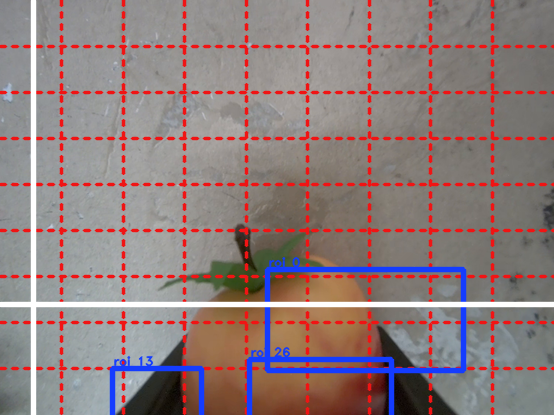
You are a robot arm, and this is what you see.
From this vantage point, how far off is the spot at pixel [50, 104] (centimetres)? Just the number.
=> 12.0
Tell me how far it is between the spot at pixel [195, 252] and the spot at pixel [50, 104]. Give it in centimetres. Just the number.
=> 9.8
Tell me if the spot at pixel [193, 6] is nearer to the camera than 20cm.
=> Yes.
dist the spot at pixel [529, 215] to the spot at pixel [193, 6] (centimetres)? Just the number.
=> 17.2
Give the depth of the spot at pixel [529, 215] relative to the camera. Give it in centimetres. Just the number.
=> 10.1
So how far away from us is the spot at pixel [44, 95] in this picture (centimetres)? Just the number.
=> 12.1
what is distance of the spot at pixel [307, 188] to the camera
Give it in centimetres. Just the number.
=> 10.9
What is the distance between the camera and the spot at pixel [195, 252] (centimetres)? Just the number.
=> 11.2
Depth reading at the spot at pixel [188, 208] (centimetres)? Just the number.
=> 11.3
